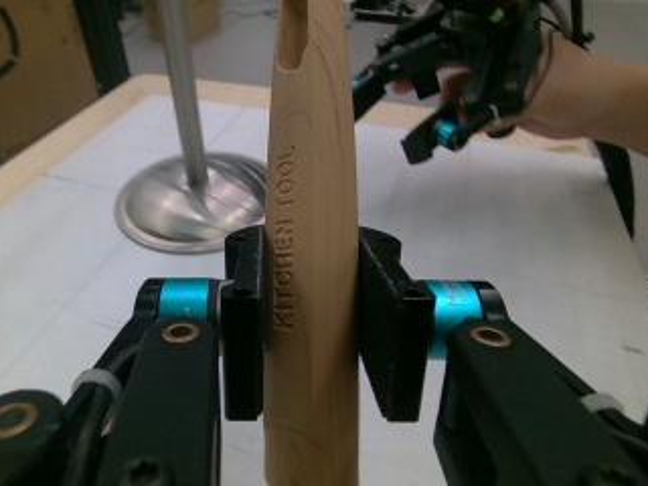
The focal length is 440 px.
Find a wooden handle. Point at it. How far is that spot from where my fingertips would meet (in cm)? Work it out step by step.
Where the fingertips would meet: pixel (302, 272), depth ≈ 11.4 cm
Wooden handle: pixel (310, 207), depth ≈ 8.5 cm
Ahead = object depth - fingertip depth = 8.5 - 11.4 = -2.9 cm
Right of the fingertips ≈ -0.1 cm
Down from the fingertips ≈ -1.4 cm
Distance = √(ahead² + right² + down²) = √((-2.9)² + (-0.1)² + (-1.4)²) = 3.2 cm
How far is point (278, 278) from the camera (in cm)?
8.5
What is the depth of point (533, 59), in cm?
26.9
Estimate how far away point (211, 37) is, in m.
2.61
